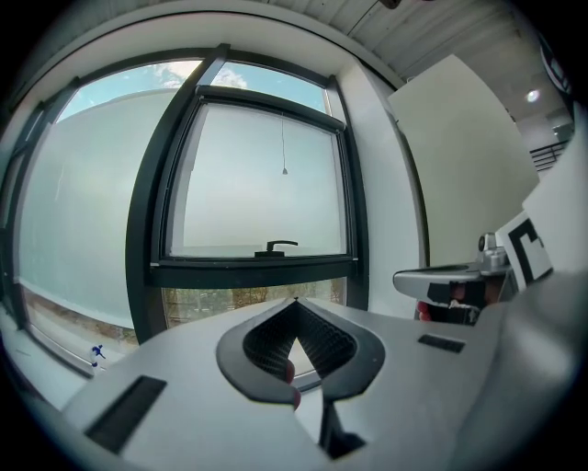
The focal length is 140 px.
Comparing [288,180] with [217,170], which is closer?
[217,170]

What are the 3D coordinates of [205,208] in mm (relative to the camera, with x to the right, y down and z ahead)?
(-348, -99, 485)

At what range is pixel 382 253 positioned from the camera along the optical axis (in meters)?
0.57

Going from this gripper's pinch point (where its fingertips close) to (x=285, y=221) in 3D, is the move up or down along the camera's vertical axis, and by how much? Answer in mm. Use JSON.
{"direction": "up", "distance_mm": 108}

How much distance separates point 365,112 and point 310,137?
1.197 feet

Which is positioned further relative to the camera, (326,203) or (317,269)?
(326,203)

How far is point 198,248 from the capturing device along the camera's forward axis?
463mm

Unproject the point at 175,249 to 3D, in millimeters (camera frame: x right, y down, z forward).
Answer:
(-449, 61, 426)

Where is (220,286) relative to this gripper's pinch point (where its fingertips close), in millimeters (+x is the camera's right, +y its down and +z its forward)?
(-261, 127, 312)

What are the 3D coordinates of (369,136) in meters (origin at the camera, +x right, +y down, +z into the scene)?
(0.404, -0.521, 0.602)

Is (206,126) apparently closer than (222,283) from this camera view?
No

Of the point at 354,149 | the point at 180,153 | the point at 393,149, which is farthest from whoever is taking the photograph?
the point at 354,149

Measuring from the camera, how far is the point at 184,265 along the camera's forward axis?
37.0cm

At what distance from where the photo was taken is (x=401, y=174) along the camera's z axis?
469 mm

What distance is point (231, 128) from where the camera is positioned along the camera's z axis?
547 millimetres

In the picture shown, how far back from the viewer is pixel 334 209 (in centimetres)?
72.8

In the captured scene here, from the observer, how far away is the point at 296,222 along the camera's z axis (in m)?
0.63

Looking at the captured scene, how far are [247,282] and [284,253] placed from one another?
181 millimetres

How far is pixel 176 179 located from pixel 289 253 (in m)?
0.55

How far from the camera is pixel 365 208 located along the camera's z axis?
65.8cm

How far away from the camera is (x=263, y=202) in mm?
579

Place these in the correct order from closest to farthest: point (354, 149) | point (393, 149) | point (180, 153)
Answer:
point (180, 153) < point (393, 149) < point (354, 149)

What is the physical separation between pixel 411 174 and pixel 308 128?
62.8 cm

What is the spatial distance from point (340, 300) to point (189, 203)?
0.88 metres

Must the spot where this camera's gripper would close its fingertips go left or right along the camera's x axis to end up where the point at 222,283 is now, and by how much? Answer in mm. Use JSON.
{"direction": "left", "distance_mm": 251}

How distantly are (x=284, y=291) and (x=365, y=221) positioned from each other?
516 mm

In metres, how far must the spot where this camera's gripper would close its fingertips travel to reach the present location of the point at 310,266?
0.46
